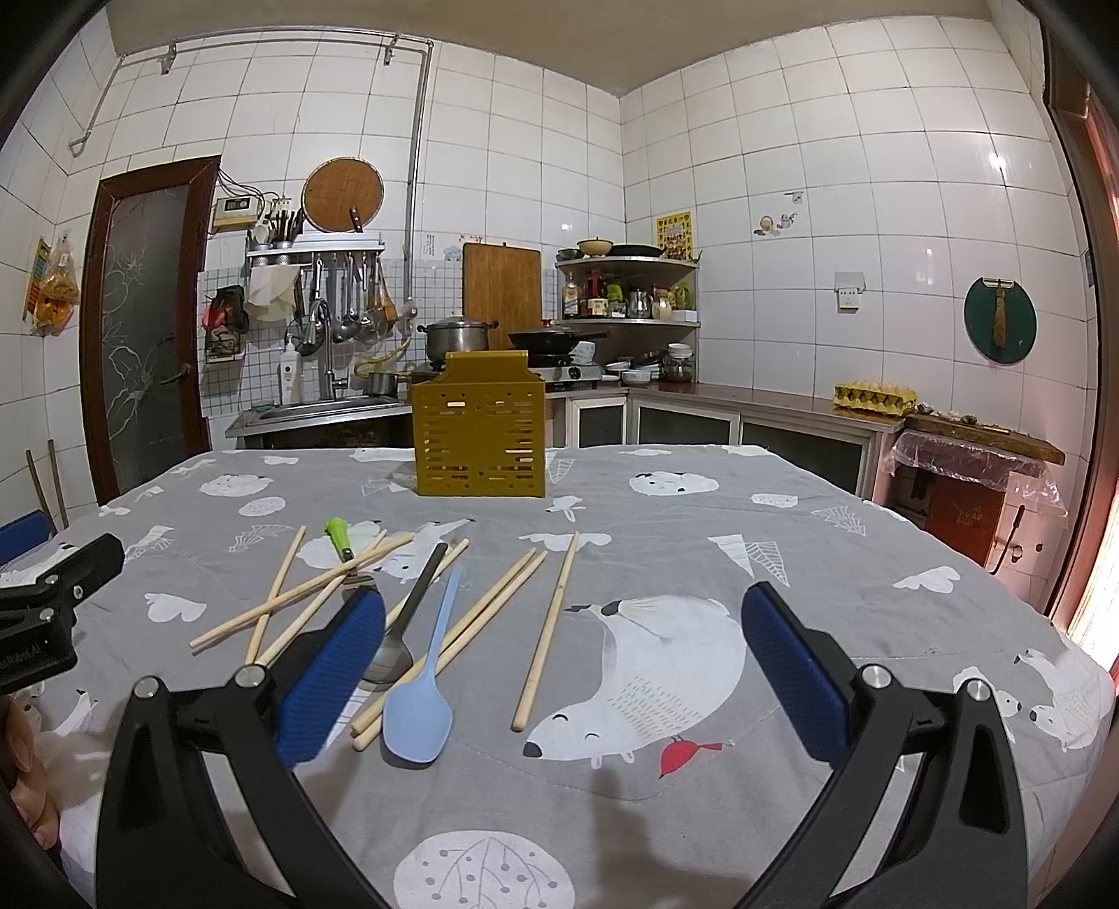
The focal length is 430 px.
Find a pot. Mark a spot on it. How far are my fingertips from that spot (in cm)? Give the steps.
Where the fingertips would meet: pixel (565, 578), depth ≈ 12.9 cm
Pot: pixel (448, 335), depth ≈ 150.9 cm
Forward = object depth - fingertip depth = 150.9 - 12.9 = 138.0 cm
Right of the fingertips ≈ -41.6 cm
Down from the fingertips ≈ -49.2 cm
Total distance = sqrt(forward^2 + right^2 + down^2) = sqrt(138.0^2 + (-41.6)^2 + (-49.2)^2) = 152.3 cm
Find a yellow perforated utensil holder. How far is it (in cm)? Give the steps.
Position in the image: (475, 418)
Opposite edges: (413, 424), (543, 423)
Apparent span = sqrt((543 - 413)^2 + (424 - 423)^2) = 130 px
Physical span ≈ 14.9 cm
Distance from the camera = focal length * physical span / apparent span = 430 * 14.9 / 130 = 49.3 cm
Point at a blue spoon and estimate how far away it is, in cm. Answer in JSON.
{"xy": [417, 721], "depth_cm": 16.5}
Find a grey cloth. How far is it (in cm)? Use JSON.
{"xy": [658, 775], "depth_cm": 14.1}
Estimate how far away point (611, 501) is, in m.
0.46
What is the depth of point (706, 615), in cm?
25.6
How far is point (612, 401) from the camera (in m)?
1.77
